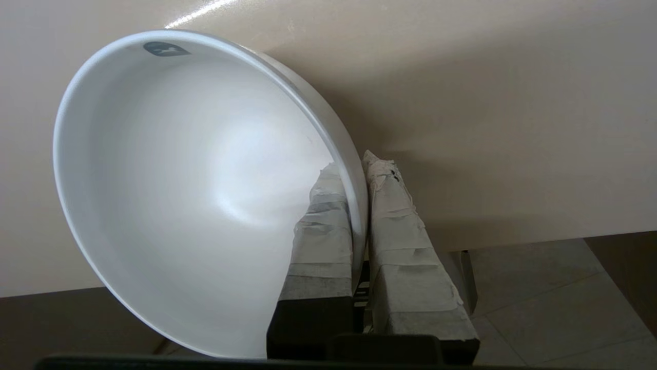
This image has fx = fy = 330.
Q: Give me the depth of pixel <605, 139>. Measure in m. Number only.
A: 0.129
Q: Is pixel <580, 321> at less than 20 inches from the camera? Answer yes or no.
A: no
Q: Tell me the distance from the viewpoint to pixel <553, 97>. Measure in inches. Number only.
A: 5.0
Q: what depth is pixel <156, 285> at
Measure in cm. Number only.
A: 14.3
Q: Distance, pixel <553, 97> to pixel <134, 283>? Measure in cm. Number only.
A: 18.4
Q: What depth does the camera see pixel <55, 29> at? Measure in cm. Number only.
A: 16.5
